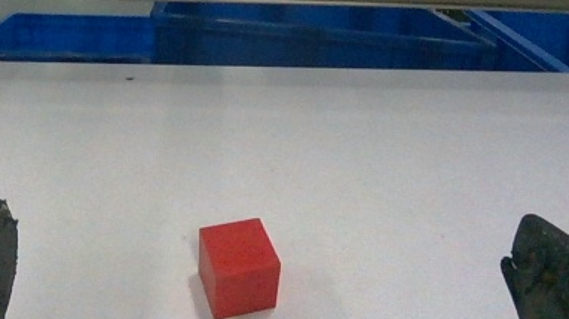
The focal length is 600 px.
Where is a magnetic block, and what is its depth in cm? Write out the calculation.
Pixel: (241, 269)
Edge pixels: (231, 223), (248, 314)
Size in the image = sqrt((248 - 231)^2 + (314 - 223)^2) = 93 px
Actual size ≈ 4.8 cm
Depth = focal length * actual size / size in the image = 600 * 4.8 / 93 = 31.0 cm
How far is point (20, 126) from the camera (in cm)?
46.0
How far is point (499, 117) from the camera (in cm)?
49.6
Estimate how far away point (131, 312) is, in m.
0.317
